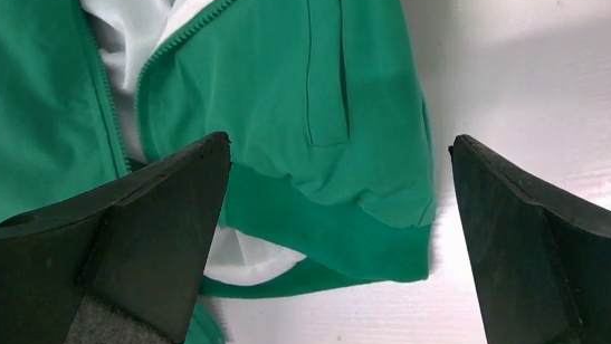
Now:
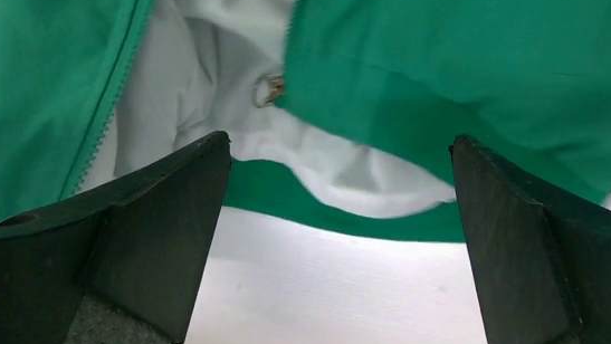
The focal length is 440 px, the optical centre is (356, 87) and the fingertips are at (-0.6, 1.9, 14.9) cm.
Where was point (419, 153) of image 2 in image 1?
[261, 227]
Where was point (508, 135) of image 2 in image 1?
[315, 197]
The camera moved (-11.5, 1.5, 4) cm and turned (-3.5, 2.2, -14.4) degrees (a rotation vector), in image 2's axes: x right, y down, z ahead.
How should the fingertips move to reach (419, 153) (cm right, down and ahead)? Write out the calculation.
Match in image 1: (261, 227)
Lens distortion: small
Without the rotation = (261, 227) rotated by (3.5, -2.2, 14.4) degrees = (216, 170)
Parallax in x = 216 - 419 = -203 px
Pixels from centre = 216 - 356 = -140 px
Depth = (focal length * move right - pixels from centre * move ahead) / parallax = (440 * (-11.5) - (-140) * 4) / (-203) = (-5060 - (-560)) / (-203) = -4500 / (-203) = 22.2 cm
Right of the camera = (x - centre x) * depth / focal length = (419 - 356) * 22.2 / 440 = 3.2 cm
Down from the camera = (y - centre y) * depth / focal length = (153 - 87) * 22.2 / 440 = 3.3 cm
From the fingertips = (right, down, depth) - fingertips = (3.2, 3.3, 22.2) - (-0.6, 1.9, 14.9) = (3.8, 1.4, 7.3) cm
Between the fingers? no
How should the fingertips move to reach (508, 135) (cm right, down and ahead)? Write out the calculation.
Match in image 1: (315, 197)
Lens distortion: small
Without the rotation = (315, 197) rotated by (3.5, -2.2, 14.4) degrees = (276, 154)
Parallax in x = 276 - 508 = -232 px
Pixels from centre = 276 - 356 = -80 px
Depth = (focal length * move right - pixels from centre * move ahead) / parallax = (440 * (-11.5) - (-80) * 4) / (-232) = (-5060 - (-320)) / (-232) = -4740 / (-232) = 20.4 cm
Right of the camera = (x - centre x) * depth / focal length = (508 - 356) * 20.4 / 440 = 7.0 cm
Down from the camera = (y - centre y) * depth / focal length = (135 - 87) * 20.4 / 440 = 2.2 cm
From the fingertips = (right, down, depth) - fingertips = (7.0, 2.2, 20.4) - (-0.6, 1.9, 14.9) = (7.6, 0.3, 5.5) cm
Between the fingers? no
